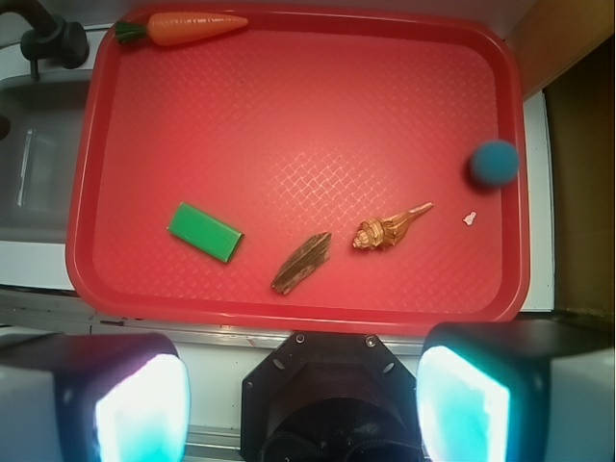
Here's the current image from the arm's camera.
Prompt: Is a rightward move in the image the correct choice for getting from the blue ball to the toy carrot?
Response: No.

Prompt: Would choosing the toy carrot be an error if the request was for whichever of the toy carrot and the tan seashell is further left in the image?
Response: No.

Prompt: Which way does the wood chip at (301,262) slide in the picture if it's pulled away from the blue ball, right or left?
Response: Left.

Prompt: Cropping slivers off the image's upper edge, which object is lost sooner, the blue ball or the green block at (204,232)?
Response: The blue ball.

